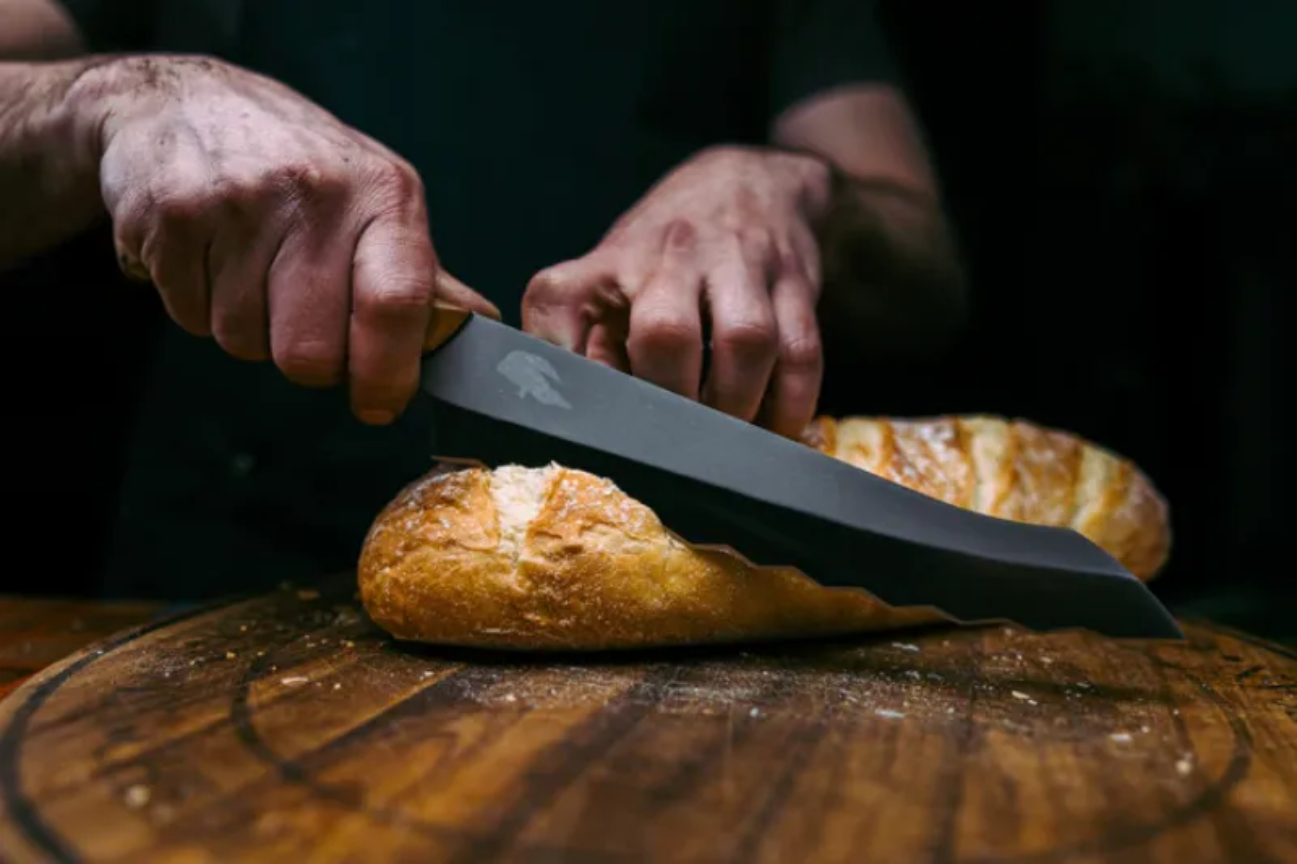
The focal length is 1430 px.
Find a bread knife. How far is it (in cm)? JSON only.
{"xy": [766, 488], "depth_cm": 40.4}
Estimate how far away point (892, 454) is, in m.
0.482
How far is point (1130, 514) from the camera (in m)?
0.492
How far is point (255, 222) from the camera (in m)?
0.401
